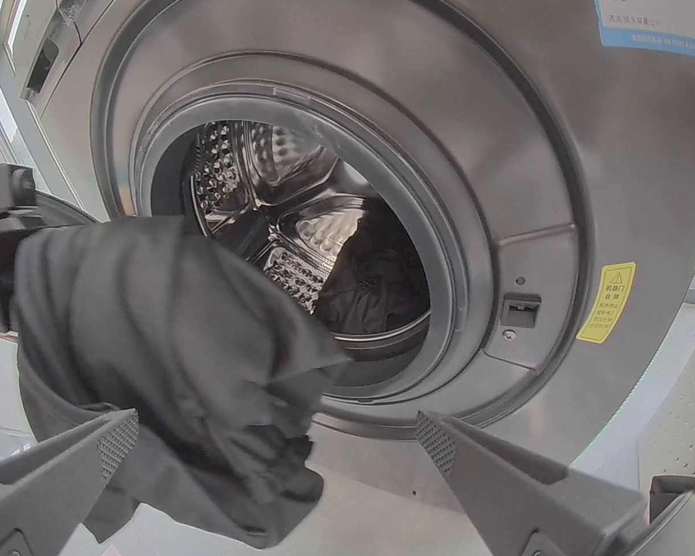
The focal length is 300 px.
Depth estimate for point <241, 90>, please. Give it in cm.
14.5 cm
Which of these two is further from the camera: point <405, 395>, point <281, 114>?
point <405, 395>
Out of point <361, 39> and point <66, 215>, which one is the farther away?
point <66, 215>
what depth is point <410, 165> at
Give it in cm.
14.7 cm
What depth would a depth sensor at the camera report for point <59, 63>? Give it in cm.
15.2 cm
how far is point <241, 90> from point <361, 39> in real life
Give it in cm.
7.6 cm
